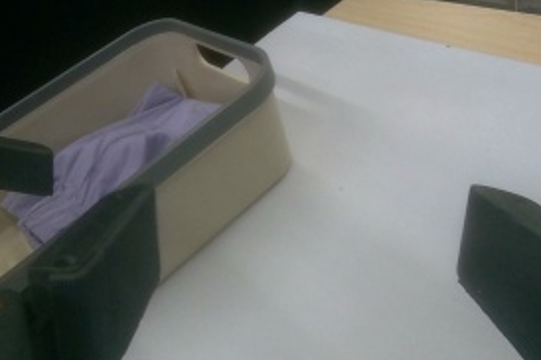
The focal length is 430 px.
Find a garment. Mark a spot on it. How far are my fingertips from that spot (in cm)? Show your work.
Where the fingertips would meet: pixel (303, 205), depth ≈ 11.2 cm
Garment: pixel (99, 161), depth ≈ 36.5 cm
Ahead = object depth − fingertip depth = 36.5 − 11.2 = 25.3 cm
Right of the fingertips ≈ -15.4 cm
Down from the fingertips ≈ -2.2 cm
Distance = √(ahead² + right² + down²) = √(25.3² + (-15.4)² + (-2.2)²) = 29.7 cm
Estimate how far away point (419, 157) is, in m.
0.30
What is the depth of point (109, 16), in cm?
84.4
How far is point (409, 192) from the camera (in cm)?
28.6
